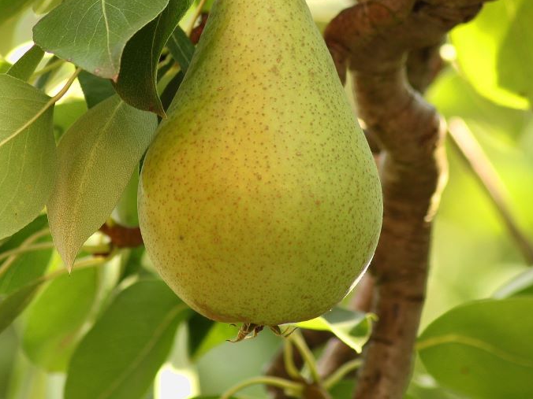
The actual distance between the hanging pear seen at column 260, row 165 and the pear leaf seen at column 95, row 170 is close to two inches.
